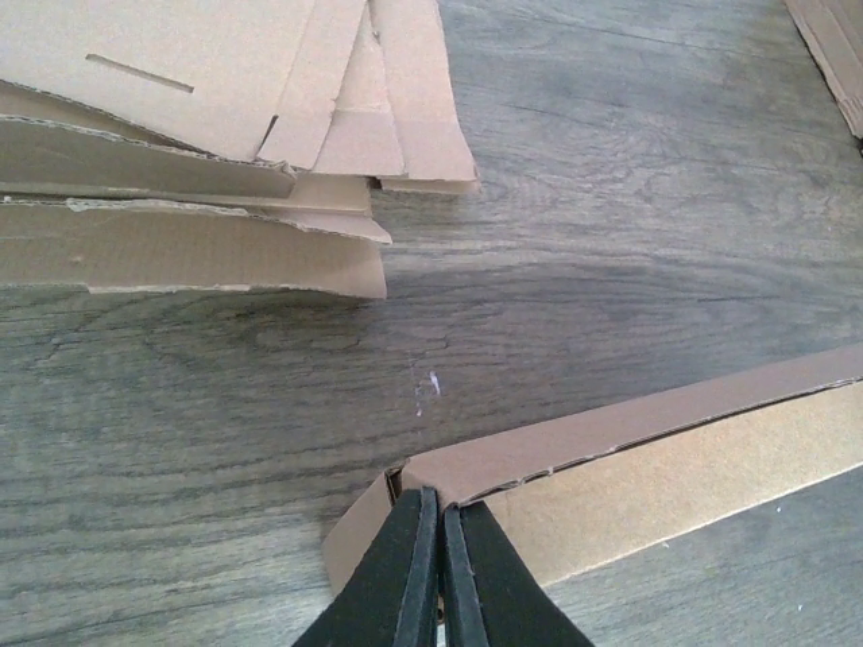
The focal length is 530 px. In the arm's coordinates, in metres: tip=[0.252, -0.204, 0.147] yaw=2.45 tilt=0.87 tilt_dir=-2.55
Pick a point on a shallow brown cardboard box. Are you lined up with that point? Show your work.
Shallow brown cardboard box: pixel (585, 488)
Spot straight below the gripper: (332, 535)
Offset right in the picture ≈ 0.027 m
Offset up in the picture ≈ 0.005 m
Picture right, in the arm's axes = (cos(yaw), sin(yaw)) = (cos(2.45), sin(2.45)) = (-0.770, 0.638)
Picture up, in the arm's axes = (-sin(yaw), cos(yaw)) = (-0.638, -0.770)
Move = offset right × picture right + offset up × picture up = 0.027 × (-0.770, 0.638) + 0.005 × (-0.638, -0.770) = (-0.024, 0.013) m
Goal = tip + move = (0.252, -0.204) + (-0.024, 0.013) = (0.228, -0.191) m
Distance to move = √((-0.024)² + 0.013²) = 0.027 m
Lined up (within 0.02 m)? 0.027 ≥ 0.02, so no
